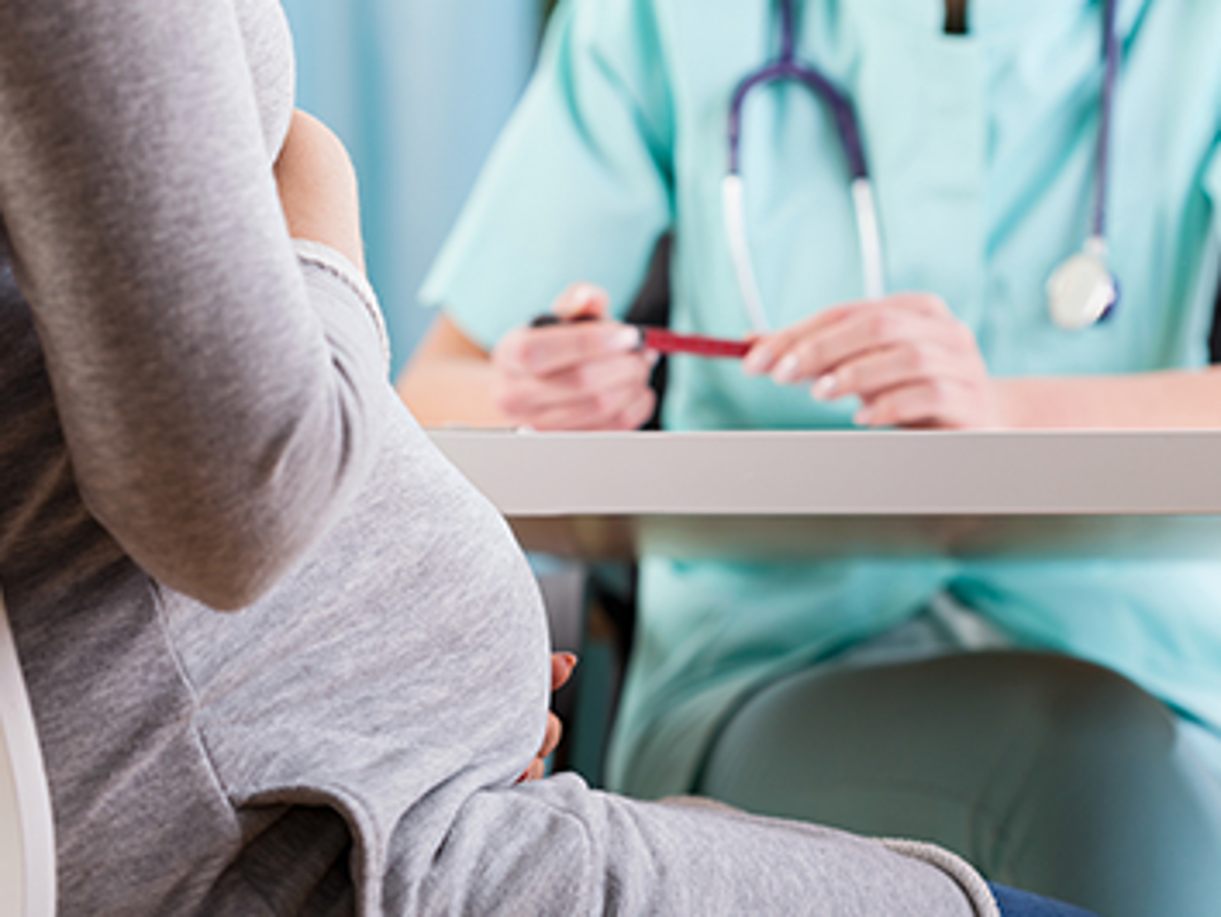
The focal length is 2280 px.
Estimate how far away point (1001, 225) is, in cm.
175.6
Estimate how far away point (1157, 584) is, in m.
1.63
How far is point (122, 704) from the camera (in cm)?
91.3
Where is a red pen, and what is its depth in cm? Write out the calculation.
Position in the image: (674, 339)
Edges: (532, 322), (746, 349)
Apparent size = sqrt((746 - 532)^2 + (349 - 322)^2) = 216 px
True size ≈ 13.5 cm
Distance = focal length * true size / apparent size = 2280 * 13.5 / 216 = 142.5 cm
